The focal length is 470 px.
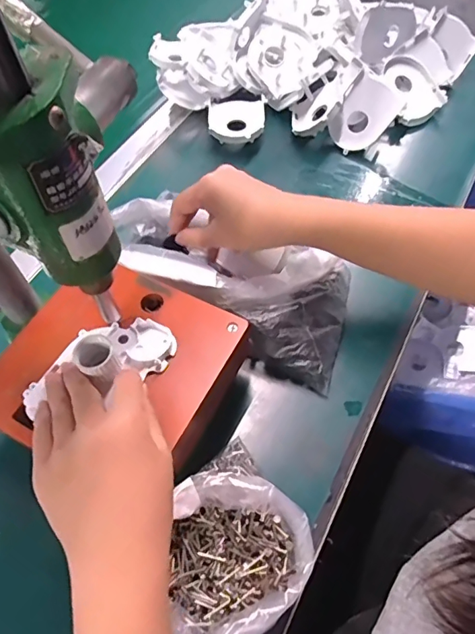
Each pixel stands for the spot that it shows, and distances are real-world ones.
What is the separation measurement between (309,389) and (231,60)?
0.416 meters

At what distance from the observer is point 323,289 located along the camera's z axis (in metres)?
0.415

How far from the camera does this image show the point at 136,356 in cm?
34.0

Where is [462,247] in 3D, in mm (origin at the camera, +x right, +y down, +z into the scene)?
(166, -51, 349)

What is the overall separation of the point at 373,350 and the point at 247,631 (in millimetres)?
244

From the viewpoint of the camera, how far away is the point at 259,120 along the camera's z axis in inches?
21.68

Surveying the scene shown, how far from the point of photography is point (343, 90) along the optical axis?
1.747 ft

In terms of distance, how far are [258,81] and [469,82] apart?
0.279m

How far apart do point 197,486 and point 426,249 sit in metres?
0.241

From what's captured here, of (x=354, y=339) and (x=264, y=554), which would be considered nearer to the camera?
(x=264, y=554)

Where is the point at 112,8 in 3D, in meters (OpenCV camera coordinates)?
(-0.219, -0.537, 0.824)

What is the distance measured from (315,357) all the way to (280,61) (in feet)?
1.277

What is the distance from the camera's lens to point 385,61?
0.576 metres

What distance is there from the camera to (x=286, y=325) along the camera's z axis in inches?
15.63

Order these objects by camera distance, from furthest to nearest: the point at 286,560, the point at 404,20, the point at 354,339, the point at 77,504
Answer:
1. the point at 404,20
2. the point at 354,339
3. the point at 286,560
4. the point at 77,504

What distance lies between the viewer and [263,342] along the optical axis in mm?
392

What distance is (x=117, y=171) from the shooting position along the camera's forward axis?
0.551 meters

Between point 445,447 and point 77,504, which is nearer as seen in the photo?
point 77,504

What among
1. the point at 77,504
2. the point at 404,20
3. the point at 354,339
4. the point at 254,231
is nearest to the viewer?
the point at 77,504

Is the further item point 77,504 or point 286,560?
point 286,560

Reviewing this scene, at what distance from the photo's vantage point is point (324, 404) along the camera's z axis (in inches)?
15.47

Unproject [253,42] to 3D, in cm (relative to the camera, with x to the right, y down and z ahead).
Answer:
(2.0, -33.1, 57.0)

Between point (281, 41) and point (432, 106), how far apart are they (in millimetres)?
199
